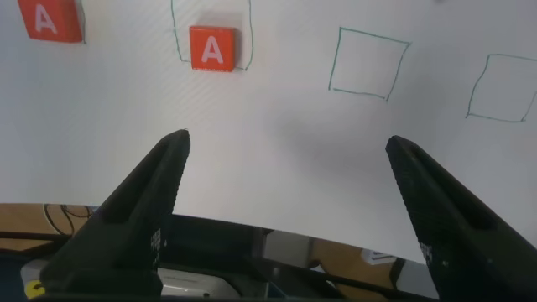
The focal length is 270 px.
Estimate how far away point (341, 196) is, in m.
0.265
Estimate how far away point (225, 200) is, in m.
0.275
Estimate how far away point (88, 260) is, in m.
0.065
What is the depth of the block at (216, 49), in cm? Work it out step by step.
Physical size ≈ 3.1 cm
Endpoints: (190, 49), (234, 49)
Size in the image = 234 − 190 = 44 px
Depth = focal length × physical size ÷ size in the image = 270 × 3.1 ÷ 44 = 19.0 cm
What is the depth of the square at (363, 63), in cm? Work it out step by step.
Physical size ≈ 4.9 cm
Endpoints: (335, 58), (398, 70)
Size in the image = √((398 − 335)² + (70 − 58)²) = 64 px
Depth = focal length × physical size ÷ size in the image = 270 × 4.9 ÷ 64 = 20.7 cm
